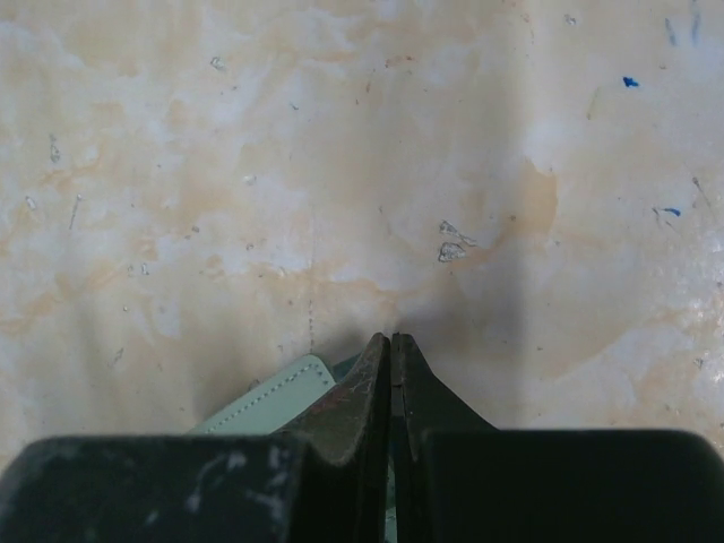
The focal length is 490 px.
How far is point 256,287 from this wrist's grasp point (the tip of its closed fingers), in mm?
53

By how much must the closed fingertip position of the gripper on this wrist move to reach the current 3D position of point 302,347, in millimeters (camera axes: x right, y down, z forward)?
(-30, 4, 18)

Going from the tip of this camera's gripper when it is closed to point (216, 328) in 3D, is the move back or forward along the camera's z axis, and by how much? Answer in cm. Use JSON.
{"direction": "forward", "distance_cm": 3.0}

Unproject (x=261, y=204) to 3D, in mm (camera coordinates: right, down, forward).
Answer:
(-32, -22, 164)

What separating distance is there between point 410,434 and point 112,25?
17.4 cm

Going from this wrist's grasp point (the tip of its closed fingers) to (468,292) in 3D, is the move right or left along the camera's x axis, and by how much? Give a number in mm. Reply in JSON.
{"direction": "right", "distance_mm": 21}

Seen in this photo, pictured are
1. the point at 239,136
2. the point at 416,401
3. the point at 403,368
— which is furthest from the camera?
the point at 239,136

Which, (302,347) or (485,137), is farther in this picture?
(302,347)

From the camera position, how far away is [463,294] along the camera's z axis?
5.61 inches

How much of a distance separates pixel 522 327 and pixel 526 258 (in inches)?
0.79

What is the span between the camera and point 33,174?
0.657ft

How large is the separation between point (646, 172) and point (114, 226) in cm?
17.8

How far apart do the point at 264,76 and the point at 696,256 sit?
13.5 cm

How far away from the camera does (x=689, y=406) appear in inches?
4.85

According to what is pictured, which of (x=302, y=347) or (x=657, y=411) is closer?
(x=657, y=411)

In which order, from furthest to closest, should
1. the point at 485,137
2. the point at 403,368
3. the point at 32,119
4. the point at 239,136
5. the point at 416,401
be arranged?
1. the point at 32,119
2. the point at 239,136
3. the point at 485,137
4. the point at 403,368
5. the point at 416,401

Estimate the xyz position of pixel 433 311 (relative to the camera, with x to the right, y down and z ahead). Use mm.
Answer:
(22, 12, 147)

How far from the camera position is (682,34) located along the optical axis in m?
0.111

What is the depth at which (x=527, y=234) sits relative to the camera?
0.133 m

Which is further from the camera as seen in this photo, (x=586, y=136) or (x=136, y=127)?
(x=136, y=127)

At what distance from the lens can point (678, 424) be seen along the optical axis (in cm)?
12.5

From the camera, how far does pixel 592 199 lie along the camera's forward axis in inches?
4.92

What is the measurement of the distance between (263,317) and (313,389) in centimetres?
3.0

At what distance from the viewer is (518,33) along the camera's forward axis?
0.126 meters

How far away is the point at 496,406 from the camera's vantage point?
144 mm

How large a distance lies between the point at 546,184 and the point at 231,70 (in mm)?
105

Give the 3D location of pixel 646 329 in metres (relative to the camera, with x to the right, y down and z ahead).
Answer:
(0.077, 0.016, 0.125)
